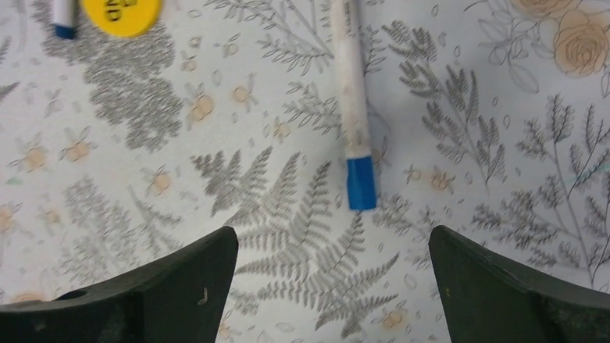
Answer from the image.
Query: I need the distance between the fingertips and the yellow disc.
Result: 7.1 inches
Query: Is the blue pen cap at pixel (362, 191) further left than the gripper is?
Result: No
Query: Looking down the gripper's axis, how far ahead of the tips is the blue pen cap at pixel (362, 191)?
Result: 1.6 inches
